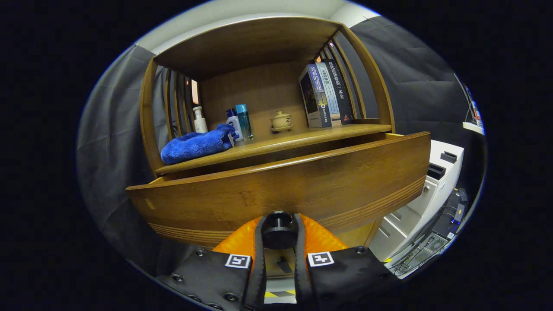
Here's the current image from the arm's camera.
Prompt: From this vantage point, how far off is the spot at [373, 120]? Answer in millimetres. Leave out the unit.
Response: 295

Prompt: The spot at [258, 103] is how far from the camera? Answer in millimetres. Leave out the unit.
Response: 569

Prompt: Please tell me the depth of the spot at [369, 212] as seen from the camera. Answer in millimetres. Leave out the unit.
Response: 151

Prompt: Estimate the distance from the camera to the spot at [213, 206]. Answer in millimetres. Leave out the unit.
Response: 138

